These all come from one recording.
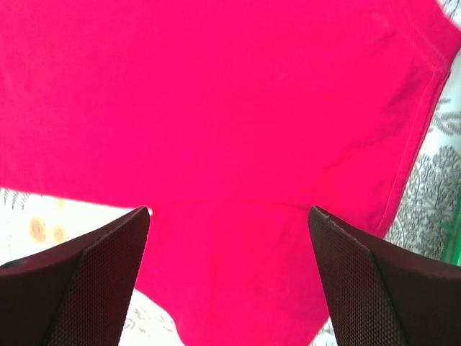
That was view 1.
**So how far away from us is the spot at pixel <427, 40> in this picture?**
About 19.5 centimeters

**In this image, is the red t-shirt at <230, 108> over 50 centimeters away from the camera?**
No

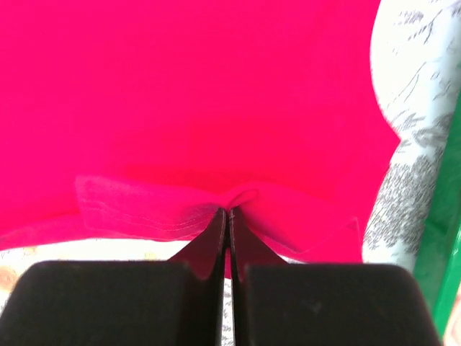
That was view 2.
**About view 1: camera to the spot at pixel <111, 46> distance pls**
About 30.5 centimeters

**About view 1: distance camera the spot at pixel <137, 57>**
About 29.2 centimeters

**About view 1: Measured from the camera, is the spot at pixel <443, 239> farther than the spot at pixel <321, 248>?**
Yes

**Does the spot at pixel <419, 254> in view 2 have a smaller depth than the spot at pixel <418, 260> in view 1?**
No

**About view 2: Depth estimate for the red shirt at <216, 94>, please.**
About 23.7 centimeters

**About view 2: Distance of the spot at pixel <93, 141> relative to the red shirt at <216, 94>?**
About 12.3 centimeters

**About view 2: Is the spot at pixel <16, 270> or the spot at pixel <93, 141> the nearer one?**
The spot at pixel <93, 141>

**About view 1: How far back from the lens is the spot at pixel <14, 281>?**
About 5.7 centimeters

